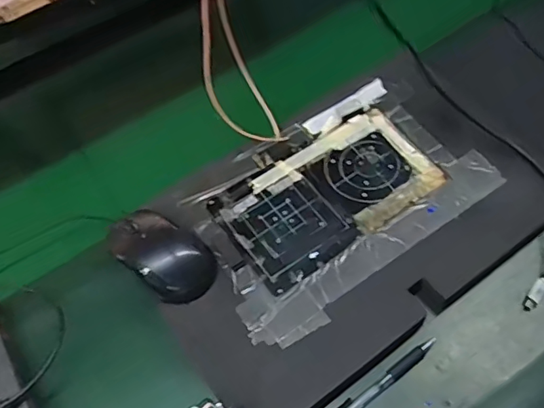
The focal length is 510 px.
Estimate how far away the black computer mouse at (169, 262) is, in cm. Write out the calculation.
Opposite edges: (124, 217), (205, 292)
Real size ≈ 10.3 cm
Apparent size = √((205 − 124)² + (292 − 217)²) = 110 px
Depth = focal length × real size / apparent size = 510 × 10.3 / 110 = 47.8 cm
